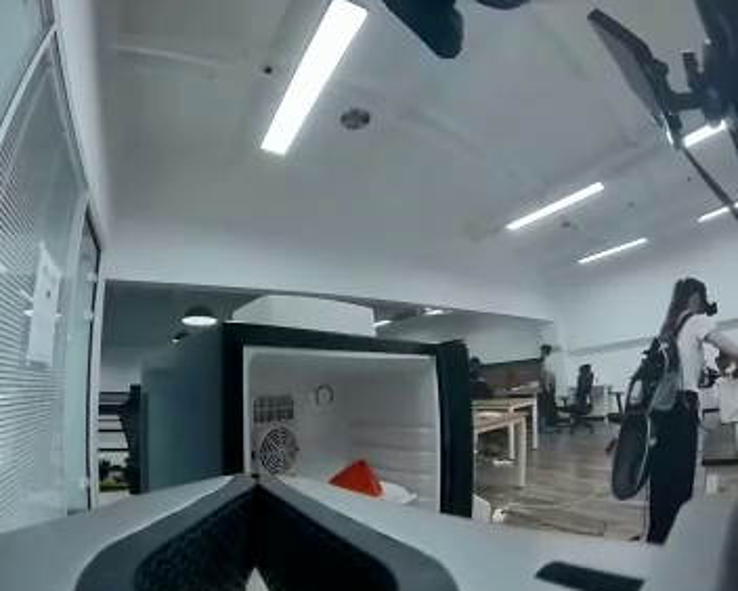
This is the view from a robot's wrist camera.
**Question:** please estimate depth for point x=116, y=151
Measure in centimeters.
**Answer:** About 205.4 cm.

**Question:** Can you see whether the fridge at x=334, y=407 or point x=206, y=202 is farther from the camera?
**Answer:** Point x=206, y=202.

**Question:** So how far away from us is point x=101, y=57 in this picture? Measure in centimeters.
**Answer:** About 120.1 cm.

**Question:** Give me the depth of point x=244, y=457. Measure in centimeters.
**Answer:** About 24.8 cm.

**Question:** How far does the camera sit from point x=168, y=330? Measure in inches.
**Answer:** About 117.6 in.

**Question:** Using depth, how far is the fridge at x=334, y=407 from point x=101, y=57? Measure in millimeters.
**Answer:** About 2260 mm.

